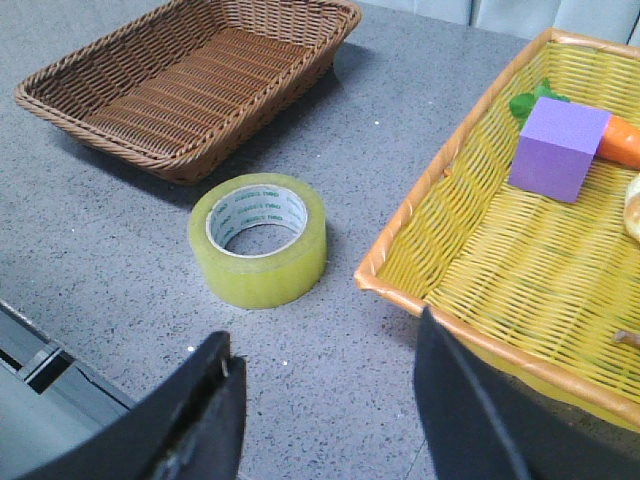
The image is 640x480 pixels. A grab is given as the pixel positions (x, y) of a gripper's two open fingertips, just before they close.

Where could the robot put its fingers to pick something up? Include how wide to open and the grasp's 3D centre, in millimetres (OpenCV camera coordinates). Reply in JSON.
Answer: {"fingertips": [[280, 233], [342, 228]], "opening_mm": 53, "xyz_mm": [-4, 2, 425]}

